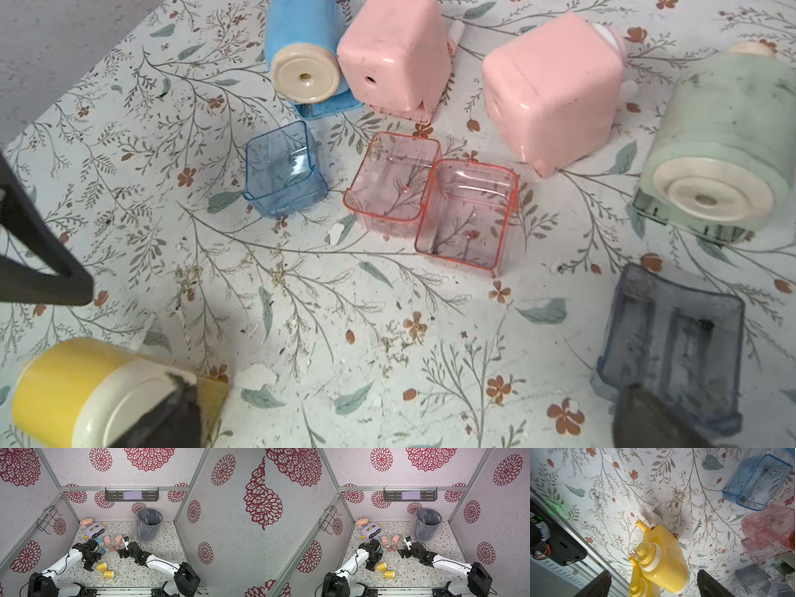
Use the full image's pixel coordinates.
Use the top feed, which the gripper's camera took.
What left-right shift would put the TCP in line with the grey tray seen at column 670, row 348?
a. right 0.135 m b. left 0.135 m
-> a
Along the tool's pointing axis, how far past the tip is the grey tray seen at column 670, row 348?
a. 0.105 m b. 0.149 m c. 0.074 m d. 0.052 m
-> a
